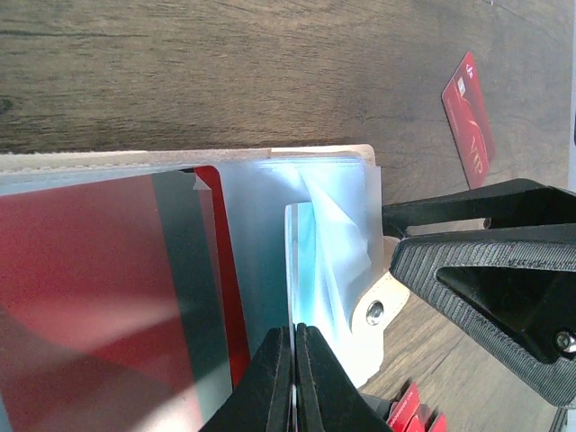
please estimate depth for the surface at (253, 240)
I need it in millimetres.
112 mm or so.
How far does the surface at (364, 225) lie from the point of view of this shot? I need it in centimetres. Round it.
Somewhere near 14 cm.
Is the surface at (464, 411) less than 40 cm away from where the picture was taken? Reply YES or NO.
YES
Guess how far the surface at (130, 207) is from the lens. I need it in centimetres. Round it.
9 cm or so.
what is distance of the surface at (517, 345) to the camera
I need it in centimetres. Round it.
Somewhere near 12 cm.
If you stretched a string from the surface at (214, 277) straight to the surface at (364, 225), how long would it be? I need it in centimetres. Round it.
The distance is about 7 cm.
